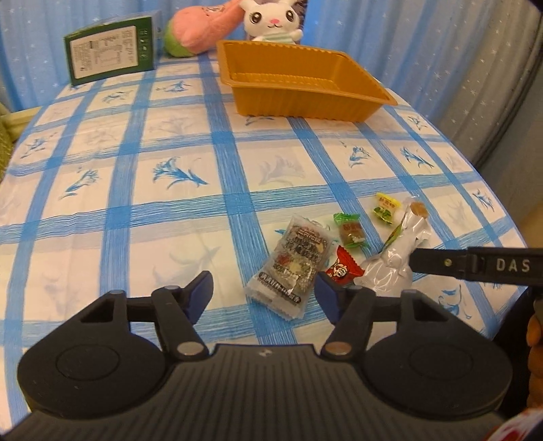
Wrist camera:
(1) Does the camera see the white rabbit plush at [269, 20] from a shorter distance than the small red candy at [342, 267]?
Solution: no
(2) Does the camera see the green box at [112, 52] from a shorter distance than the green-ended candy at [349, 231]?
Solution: no
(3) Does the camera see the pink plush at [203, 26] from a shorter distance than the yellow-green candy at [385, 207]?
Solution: no
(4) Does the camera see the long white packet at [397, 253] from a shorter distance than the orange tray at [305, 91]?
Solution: yes
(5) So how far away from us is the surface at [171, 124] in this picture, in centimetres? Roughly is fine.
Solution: 32 centimetres
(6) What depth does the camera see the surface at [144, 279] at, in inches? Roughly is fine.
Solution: 7 inches
